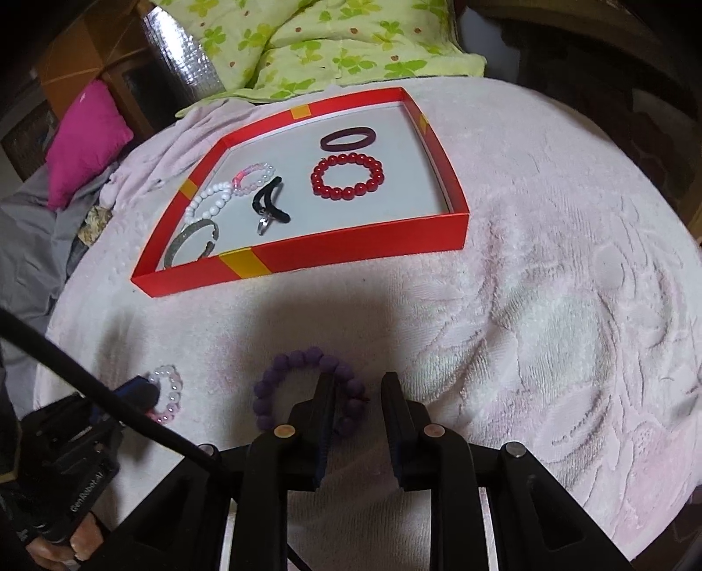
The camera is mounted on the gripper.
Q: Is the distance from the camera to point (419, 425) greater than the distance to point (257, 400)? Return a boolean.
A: False
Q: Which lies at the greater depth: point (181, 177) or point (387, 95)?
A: Point (181, 177).
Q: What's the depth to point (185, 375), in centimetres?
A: Approximately 15.3 centimetres.
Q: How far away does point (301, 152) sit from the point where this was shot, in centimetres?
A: Approximately 24.8 centimetres.
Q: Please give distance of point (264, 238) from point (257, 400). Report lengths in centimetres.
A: Approximately 11.9 centimetres.
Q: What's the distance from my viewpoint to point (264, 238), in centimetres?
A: Approximately 19.0 centimetres.
